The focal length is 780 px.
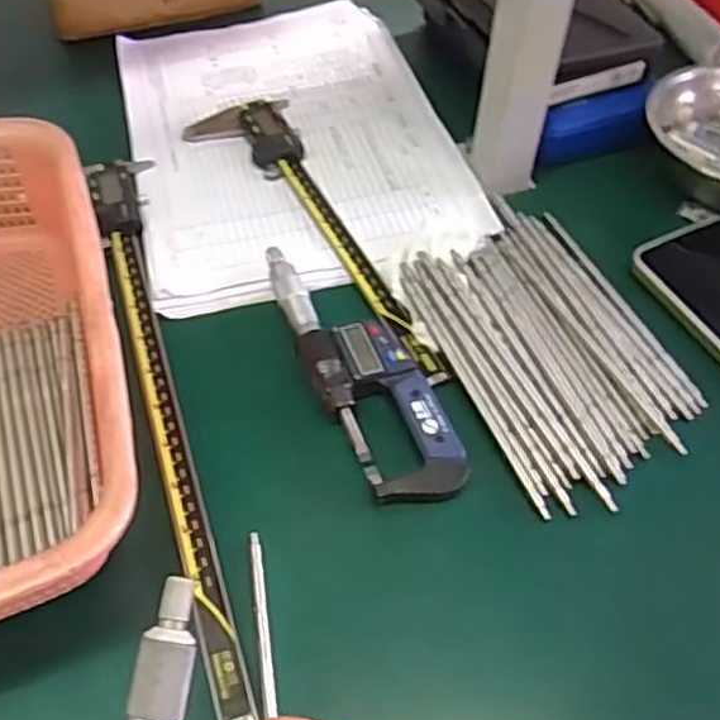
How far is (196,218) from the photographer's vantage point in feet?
1.682

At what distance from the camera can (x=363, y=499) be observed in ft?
1.294

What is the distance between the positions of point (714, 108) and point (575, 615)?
1.151 ft

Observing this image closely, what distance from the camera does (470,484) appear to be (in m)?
0.400

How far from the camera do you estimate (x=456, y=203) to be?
1.715 ft

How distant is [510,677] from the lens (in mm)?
353

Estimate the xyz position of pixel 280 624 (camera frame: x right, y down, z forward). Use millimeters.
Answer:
(-37, 119, 351)

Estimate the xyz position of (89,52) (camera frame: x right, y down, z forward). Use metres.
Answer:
(-0.231, -0.261, 0.655)

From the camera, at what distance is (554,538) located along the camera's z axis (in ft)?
1.257

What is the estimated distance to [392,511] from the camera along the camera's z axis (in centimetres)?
38.9

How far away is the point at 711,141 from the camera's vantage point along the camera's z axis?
0.525 metres

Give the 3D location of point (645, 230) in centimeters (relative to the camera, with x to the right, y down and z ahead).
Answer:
(18.0, -8.2, 51.1)

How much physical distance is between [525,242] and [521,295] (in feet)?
0.150

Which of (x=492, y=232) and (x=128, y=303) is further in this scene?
(x=492, y=232)

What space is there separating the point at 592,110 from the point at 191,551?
0.381 meters

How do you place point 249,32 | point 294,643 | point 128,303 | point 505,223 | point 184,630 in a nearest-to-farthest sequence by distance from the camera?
1. point 184,630
2. point 294,643
3. point 128,303
4. point 505,223
5. point 249,32

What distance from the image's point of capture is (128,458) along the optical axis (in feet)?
1.046

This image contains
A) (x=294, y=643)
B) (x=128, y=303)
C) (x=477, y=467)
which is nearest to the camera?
(x=294, y=643)

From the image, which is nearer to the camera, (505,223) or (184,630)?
(184,630)

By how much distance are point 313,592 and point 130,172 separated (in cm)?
31.9

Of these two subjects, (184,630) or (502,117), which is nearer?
(184,630)

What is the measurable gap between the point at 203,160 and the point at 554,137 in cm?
23.8

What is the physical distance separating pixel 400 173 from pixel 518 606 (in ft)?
0.974
